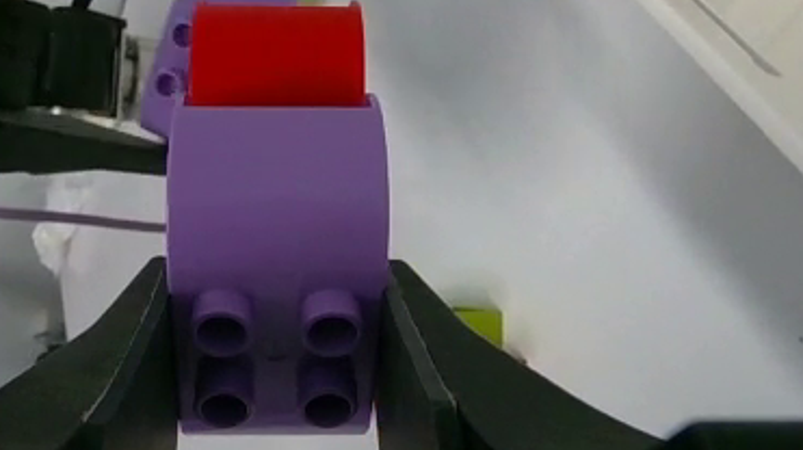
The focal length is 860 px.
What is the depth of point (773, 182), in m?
0.263
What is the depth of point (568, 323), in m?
0.336
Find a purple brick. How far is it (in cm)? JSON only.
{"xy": [280, 243], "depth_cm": 12.1}
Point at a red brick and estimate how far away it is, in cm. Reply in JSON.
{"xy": [278, 53], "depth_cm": 14.9}
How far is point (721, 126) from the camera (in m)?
0.281
